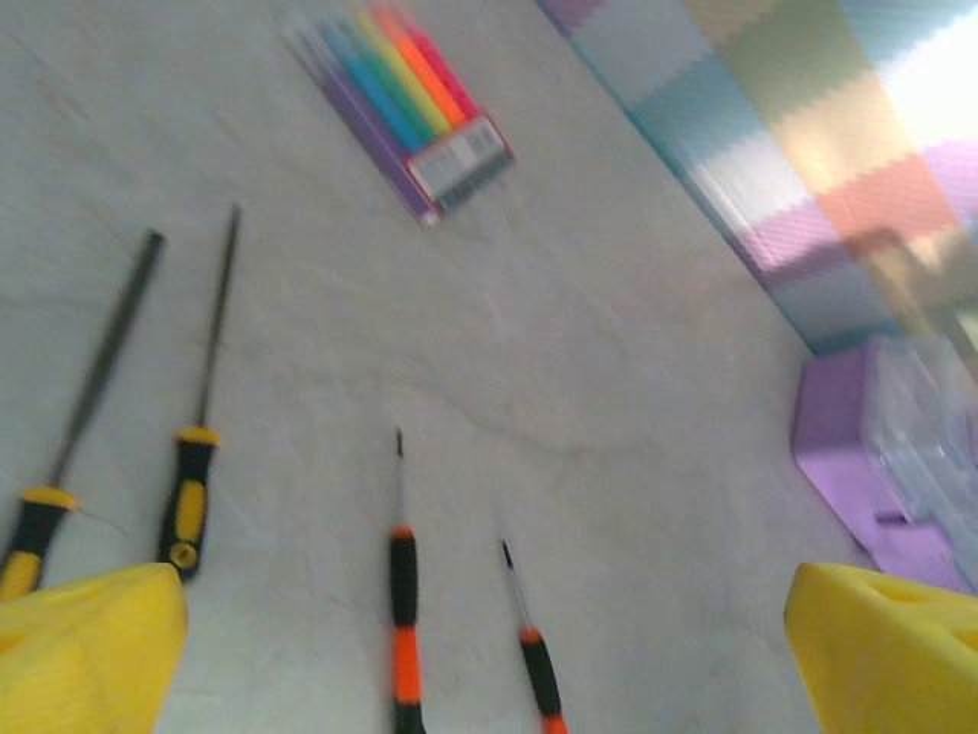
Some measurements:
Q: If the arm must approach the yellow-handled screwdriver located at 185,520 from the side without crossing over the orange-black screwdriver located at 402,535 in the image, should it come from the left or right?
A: left
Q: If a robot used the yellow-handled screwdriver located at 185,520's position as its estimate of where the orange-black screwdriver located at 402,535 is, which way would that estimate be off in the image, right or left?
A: left
